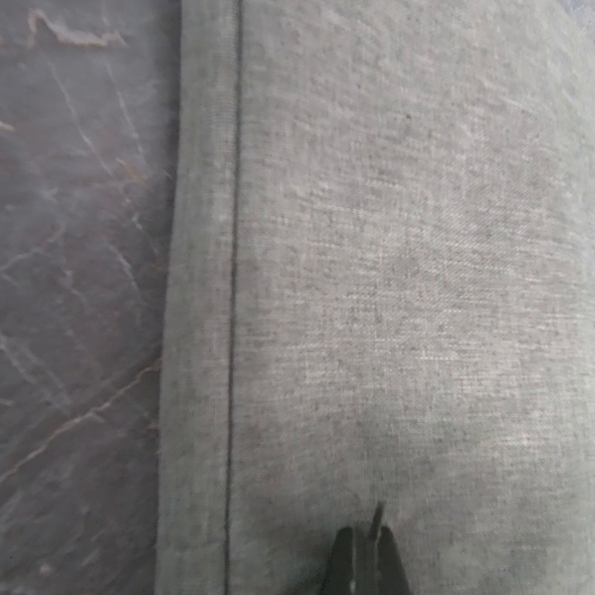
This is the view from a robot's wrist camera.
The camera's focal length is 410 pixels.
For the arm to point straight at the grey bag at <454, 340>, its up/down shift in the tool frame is 3.7 cm up.
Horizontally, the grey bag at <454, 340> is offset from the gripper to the right.
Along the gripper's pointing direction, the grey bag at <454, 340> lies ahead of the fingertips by 3.0 cm.
